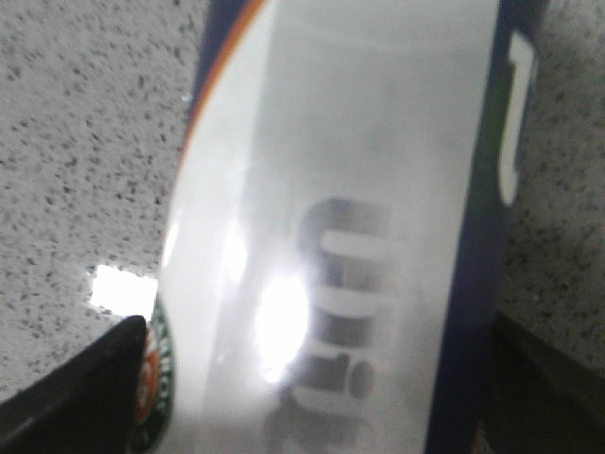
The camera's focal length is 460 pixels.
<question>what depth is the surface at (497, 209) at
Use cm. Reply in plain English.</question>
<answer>Measured from the camera, the surface at (497, 209) is 7.8cm away.</answer>
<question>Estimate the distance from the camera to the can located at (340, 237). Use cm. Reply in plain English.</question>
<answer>The depth of the can located at (340, 237) is 7.4cm.</answer>
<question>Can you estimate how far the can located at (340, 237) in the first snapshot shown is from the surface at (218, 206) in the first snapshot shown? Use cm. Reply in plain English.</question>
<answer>The actual distance between the surface at (218, 206) in the first snapshot shown and the can located at (340, 237) in the first snapshot shown is close to 2.1cm.</answer>
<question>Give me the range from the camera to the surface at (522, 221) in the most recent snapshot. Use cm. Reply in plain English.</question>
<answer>The surface at (522, 221) in the most recent snapshot appears at a camera distance of 14.1cm.</answer>
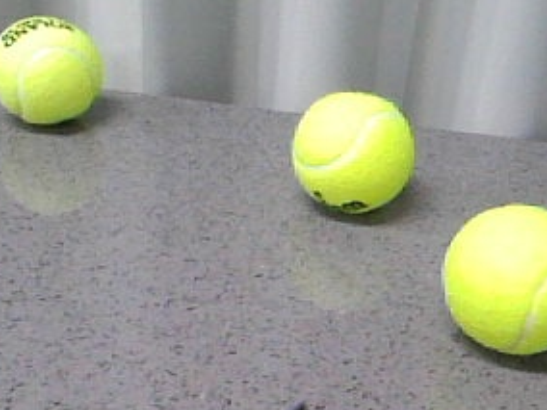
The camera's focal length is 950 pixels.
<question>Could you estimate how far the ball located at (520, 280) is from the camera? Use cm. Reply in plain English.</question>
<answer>The distance from the camera to the ball located at (520, 280) is 39.4cm.</answer>
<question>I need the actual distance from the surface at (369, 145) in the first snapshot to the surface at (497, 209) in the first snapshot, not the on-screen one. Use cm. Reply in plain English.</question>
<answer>A string stretched from the surface at (369, 145) in the first snapshot to the surface at (497, 209) in the first snapshot would measure 2.4cm.</answer>
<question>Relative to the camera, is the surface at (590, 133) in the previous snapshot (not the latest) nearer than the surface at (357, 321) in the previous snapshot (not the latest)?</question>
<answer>no</answer>
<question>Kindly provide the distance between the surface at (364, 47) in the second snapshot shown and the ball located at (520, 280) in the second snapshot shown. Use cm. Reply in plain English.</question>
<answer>distance from the surface at (364, 47) in the second snapshot shown to the ball located at (520, 280) in the second snapshot shown is roughly 28.8cm</answer>
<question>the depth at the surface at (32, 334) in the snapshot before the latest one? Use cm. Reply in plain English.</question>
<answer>Looking through the camera, the surface at (32, 334) in the snapshot before the latest one is about 15.6cm away.</answer>
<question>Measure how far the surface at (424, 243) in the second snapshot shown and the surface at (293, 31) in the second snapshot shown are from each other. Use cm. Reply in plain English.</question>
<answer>A string stretched from the surface at (424, 243) in the second snapshot shown to the surface at (293, 31) in the second snapshot shown would measure 19.9cm.</answer>
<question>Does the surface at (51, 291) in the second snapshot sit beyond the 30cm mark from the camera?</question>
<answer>yes</answer>
